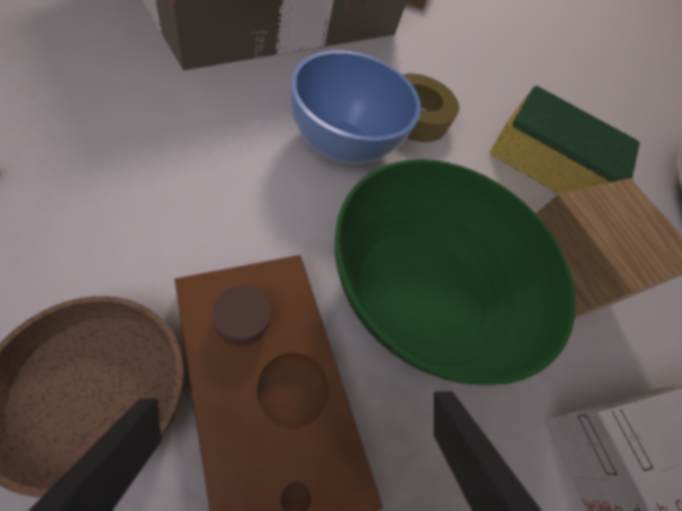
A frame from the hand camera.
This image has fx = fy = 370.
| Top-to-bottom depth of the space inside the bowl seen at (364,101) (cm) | 4.1cm |
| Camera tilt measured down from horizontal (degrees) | 58° |
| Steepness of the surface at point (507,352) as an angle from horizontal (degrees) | 61° |
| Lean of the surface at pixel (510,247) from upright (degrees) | 28° |
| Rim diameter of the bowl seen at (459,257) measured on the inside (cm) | 12.4cm |
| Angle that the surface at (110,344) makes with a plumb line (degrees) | 90° |
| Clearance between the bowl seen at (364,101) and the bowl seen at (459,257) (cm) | 2.0cm |
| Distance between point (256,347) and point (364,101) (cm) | 20.3cm |
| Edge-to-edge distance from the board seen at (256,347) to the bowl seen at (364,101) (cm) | 7.2cm |
